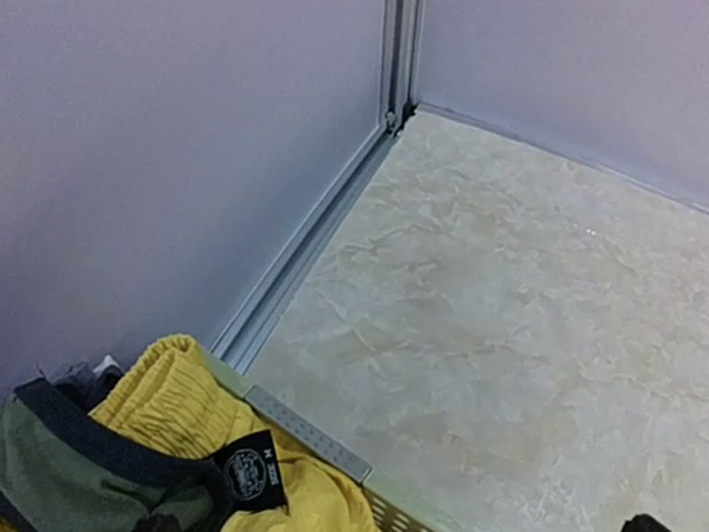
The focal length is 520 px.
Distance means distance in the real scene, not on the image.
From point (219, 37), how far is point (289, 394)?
244 mm

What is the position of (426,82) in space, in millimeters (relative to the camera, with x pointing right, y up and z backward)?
(80, 210, -569)

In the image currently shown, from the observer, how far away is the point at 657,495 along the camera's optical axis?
30.6 cm

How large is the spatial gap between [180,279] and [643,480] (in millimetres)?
363

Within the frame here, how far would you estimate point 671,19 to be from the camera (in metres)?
0.379

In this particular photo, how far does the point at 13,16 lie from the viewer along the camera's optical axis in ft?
0.553

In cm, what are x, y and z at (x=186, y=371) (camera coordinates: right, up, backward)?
(-7.9, -4.9, -23.4)

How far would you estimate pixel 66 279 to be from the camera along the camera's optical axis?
0.258 metres

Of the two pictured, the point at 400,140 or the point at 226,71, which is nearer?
the point at 226,71

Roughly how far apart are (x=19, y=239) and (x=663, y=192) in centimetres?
57.0

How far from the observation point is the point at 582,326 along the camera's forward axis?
1.294 ft

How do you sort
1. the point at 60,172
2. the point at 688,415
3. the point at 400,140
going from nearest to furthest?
1. the point at 60,172
2. the point at 688,415
3. the point at 400,140

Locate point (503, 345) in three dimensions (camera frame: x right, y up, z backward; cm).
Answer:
(11.4, -6.1, -38.6)

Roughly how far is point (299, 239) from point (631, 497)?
1.136 ft

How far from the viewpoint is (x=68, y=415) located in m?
0.191

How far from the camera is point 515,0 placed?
1.465 ft

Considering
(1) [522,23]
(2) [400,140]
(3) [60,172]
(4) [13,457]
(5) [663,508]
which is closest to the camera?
(4) [13,457]

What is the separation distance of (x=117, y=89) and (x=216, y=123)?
94 mm

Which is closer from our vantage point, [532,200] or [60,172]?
[60,172]

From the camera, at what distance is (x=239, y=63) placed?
326mm

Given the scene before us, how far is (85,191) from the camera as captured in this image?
25.0 cm

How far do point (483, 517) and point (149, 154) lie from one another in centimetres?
30.7

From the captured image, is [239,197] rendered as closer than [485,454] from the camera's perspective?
No
